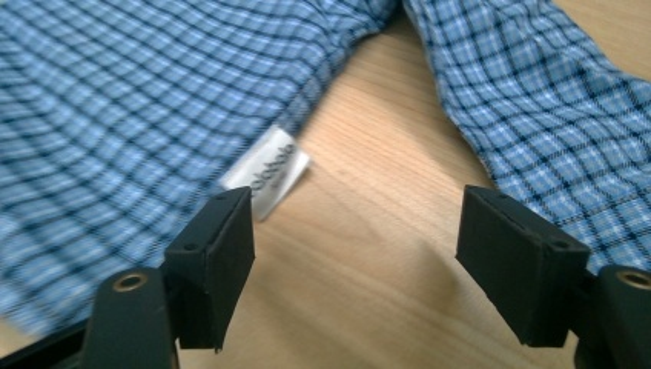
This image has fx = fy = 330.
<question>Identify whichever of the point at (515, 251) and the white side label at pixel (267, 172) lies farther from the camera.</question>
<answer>The white side label at pixel (267, 172)</answer>
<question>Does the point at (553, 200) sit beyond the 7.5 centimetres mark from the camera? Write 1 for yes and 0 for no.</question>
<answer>1</answer>
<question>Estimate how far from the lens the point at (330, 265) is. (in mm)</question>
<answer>124 millimetres</answer>
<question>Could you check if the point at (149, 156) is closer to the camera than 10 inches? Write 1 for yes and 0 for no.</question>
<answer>1</answer>
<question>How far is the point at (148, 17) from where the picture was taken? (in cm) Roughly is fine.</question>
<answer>18 centimetres</answer>
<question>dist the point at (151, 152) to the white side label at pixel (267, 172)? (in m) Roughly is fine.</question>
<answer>0.05 metres</answer>
